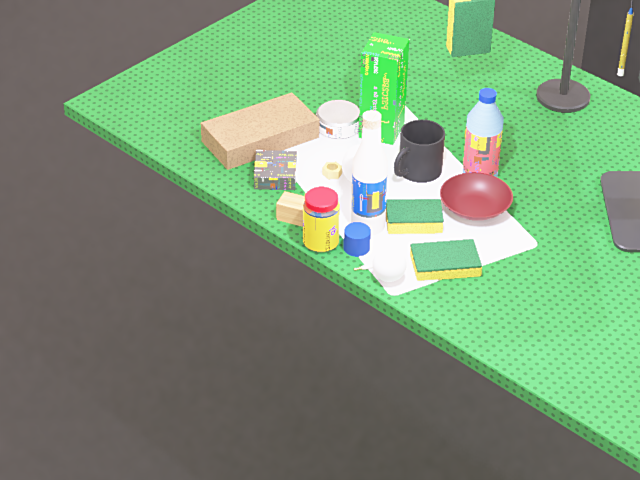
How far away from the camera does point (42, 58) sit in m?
4.518

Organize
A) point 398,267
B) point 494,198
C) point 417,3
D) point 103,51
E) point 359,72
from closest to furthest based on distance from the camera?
point 398,267, point 494,198, point 359,72, point 417,3, point 103,51

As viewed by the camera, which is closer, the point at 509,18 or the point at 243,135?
the point at 243,135

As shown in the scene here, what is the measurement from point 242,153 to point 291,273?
3.446 feet

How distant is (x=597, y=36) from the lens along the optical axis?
4.028m

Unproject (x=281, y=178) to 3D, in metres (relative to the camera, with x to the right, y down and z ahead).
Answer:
(-0.068, -0.109, 2.716)

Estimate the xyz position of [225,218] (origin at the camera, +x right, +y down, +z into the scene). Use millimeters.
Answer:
(-244, -55, 3955)

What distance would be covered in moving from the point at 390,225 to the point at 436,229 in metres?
0.080

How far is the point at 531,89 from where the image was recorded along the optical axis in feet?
9.794

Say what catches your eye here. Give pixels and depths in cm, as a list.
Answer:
- bottle (370,176): 255.5 cm
- sponge (414,216): 263.2 cm

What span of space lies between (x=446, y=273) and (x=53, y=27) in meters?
2.441

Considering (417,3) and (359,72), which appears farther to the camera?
(417,3)

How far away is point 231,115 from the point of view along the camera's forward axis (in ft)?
9.293

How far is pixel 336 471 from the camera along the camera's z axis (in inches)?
129.88

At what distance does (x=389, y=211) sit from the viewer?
103.99 inches

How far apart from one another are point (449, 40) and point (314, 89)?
1.028 ft

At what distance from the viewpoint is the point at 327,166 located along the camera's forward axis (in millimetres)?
2766

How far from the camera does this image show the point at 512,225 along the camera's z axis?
266.4cm
